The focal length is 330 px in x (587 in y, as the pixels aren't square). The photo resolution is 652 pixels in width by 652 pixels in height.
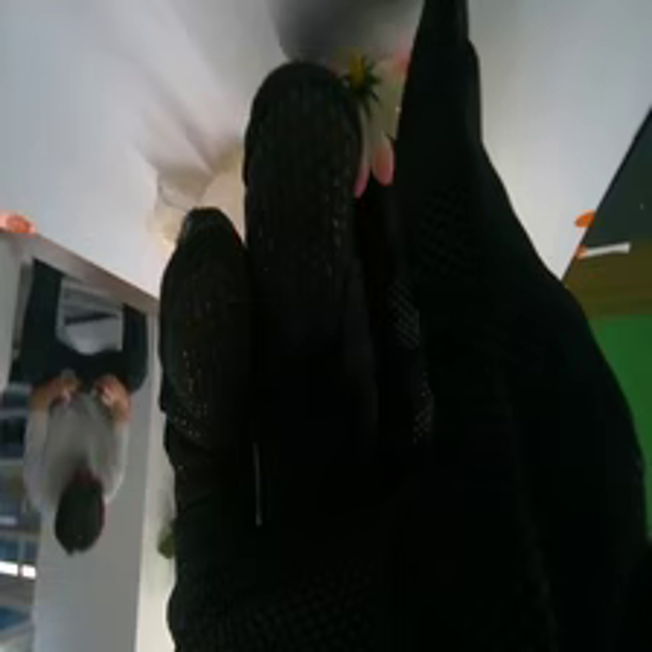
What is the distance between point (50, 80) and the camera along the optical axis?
0.387 feet

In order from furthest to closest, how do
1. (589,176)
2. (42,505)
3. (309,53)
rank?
(42,505), (589,176), (309,53)

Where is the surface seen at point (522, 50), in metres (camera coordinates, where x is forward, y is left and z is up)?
(0.109, -0.065, 0.052)

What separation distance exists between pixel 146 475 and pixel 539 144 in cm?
276.7

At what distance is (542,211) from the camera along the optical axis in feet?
0.575

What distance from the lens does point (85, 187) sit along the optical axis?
162mm

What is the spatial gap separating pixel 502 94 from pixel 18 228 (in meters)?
0.251

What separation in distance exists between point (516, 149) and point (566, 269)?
4.72 inches

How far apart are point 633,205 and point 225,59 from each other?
20.5 centimetres

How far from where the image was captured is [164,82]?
119mm

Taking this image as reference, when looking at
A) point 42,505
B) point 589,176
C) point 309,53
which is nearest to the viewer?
point 309,53

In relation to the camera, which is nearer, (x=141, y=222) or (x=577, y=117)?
(x=577, y=117)

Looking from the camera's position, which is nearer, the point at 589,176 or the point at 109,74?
the point at 109,74

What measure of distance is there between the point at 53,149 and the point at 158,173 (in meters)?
0.042

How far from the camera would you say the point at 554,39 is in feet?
0.348

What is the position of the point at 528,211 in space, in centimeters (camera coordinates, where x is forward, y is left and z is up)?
(17.5, -10.7, 3.4)

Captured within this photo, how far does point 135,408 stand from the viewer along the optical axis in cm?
247.2

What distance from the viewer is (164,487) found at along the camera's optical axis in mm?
2540

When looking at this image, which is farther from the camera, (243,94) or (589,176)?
(589,176)

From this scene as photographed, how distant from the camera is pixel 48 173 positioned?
0.154 m

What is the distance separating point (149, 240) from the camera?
0.197 m

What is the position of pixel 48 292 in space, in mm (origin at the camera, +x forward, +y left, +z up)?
(1700, 1467, 92)

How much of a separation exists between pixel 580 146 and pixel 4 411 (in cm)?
494.0
